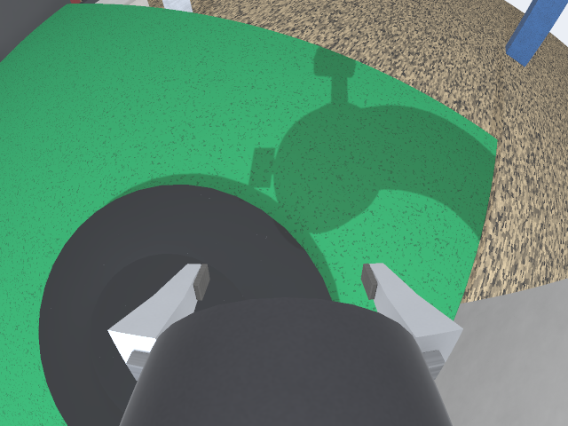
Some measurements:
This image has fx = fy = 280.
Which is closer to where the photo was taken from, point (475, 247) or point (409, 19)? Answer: point (475, 247)
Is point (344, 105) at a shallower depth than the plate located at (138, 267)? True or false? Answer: false
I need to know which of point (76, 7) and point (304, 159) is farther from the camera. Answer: point (76, 7)
